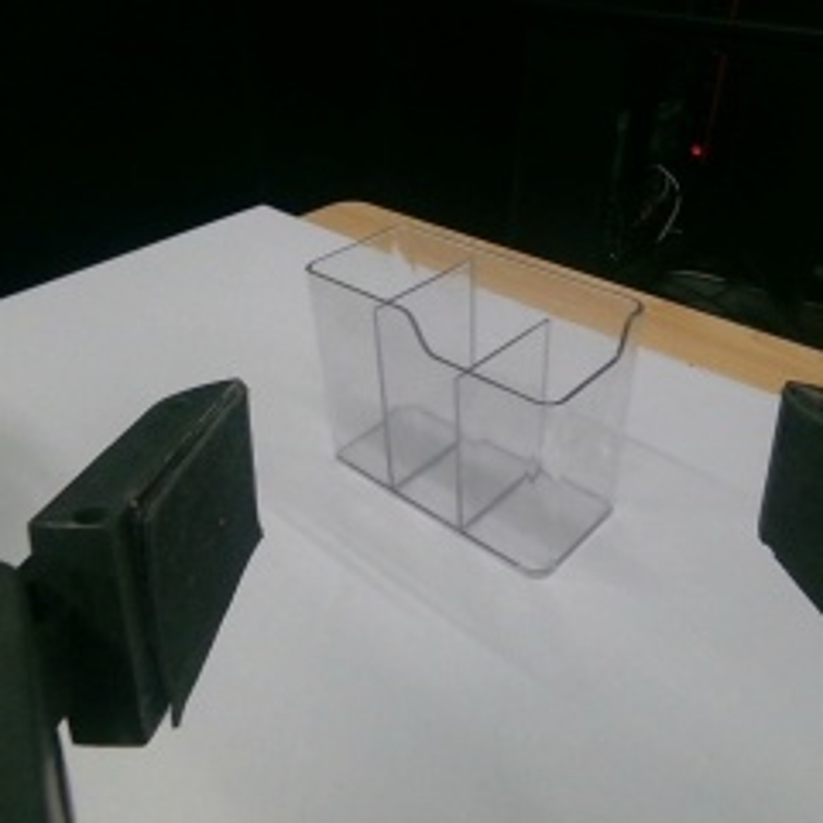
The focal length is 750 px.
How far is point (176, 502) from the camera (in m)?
0.076
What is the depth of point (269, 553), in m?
0.316
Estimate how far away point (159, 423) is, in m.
0.087
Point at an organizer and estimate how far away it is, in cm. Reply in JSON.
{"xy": [495, 385], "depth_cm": 26.1}
